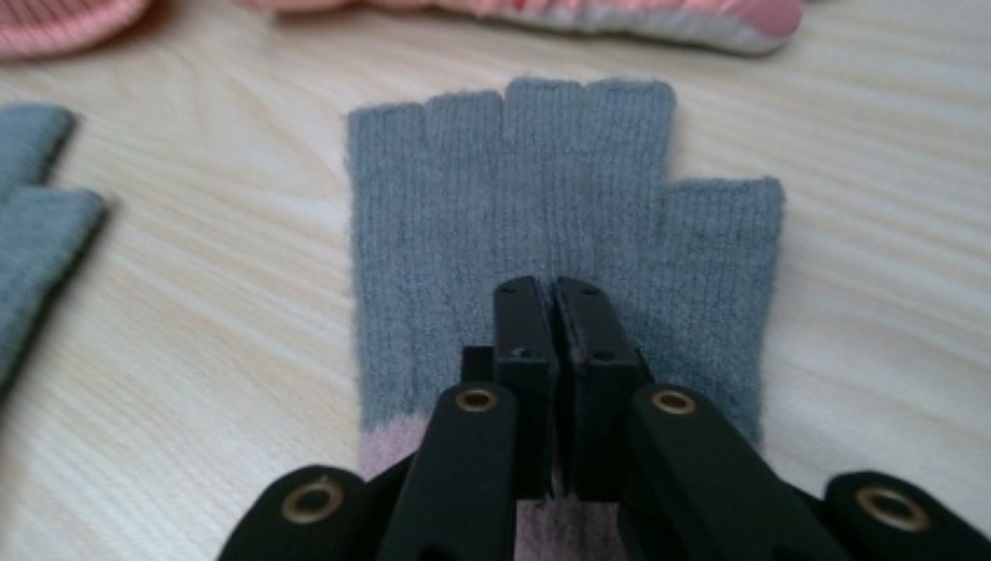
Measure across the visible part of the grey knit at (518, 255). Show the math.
Physical span ≈ 9.8 cm
Edges: (355, 252), (771, 262)
Apparent span = √((771 − 355)² + (262 − 252)²) = 416 px
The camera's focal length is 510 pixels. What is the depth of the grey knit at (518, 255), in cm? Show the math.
Depth = focal length × physical span / apparent span = 510 × 9.8 / 416 = 12.0 cm
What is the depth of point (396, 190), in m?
0.14
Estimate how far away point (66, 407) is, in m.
0.14
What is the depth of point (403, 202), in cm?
13.7
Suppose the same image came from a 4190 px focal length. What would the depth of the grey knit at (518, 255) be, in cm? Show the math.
Depth = focal length × physical span / apparent span = 4190 × 9.8 / 416 = 98.7 cm
